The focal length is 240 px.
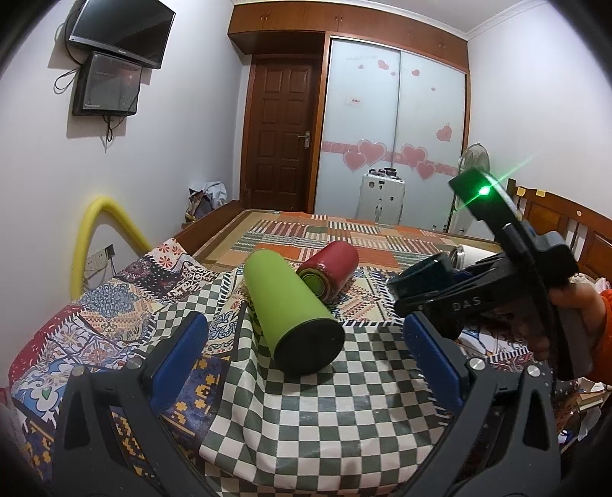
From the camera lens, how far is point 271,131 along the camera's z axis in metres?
2.557

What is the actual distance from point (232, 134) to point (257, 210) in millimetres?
1648

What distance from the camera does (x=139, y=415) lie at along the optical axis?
3.9cm

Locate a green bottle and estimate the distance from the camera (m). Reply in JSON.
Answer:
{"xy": [290, 313], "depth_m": 0.186}

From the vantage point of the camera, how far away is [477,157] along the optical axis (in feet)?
4.823

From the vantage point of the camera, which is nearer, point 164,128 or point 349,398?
point 349,398

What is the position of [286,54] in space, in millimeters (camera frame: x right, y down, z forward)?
(-248, -2343, 2149)

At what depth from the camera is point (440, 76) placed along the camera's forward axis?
5.360 ft

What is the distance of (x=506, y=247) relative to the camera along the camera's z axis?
0.111 metres

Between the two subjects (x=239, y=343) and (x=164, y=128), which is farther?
(x=164, y=128)

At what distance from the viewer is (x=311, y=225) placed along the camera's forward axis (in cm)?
125.9

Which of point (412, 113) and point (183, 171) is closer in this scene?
point (183, 171)

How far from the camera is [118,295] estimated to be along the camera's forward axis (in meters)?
0.346

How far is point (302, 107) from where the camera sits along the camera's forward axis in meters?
2.416

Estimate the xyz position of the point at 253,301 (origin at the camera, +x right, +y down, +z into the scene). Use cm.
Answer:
(-5.5, 5.8, 23.7)

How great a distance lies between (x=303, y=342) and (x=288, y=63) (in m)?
3.077

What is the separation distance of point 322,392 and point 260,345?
0.259 feet

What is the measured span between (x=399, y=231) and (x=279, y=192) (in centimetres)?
183.2

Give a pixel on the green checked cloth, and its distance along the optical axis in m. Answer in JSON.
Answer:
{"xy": [325, 420], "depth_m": 0.147}
